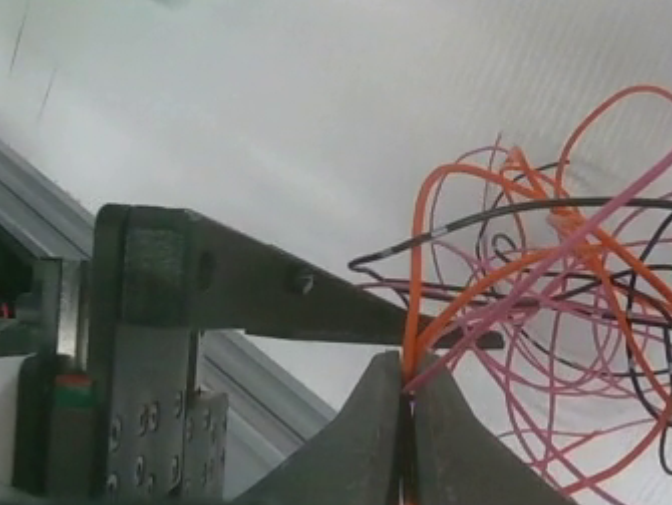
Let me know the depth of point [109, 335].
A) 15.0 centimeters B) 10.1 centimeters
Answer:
A
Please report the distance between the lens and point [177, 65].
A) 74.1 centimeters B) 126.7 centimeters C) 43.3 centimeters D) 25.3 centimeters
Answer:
C
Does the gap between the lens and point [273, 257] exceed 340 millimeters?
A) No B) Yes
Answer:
A
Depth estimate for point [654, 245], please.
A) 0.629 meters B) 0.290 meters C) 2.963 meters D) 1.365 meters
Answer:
B
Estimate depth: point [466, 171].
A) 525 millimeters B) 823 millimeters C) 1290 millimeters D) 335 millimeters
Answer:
D
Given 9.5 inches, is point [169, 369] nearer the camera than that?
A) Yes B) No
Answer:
A
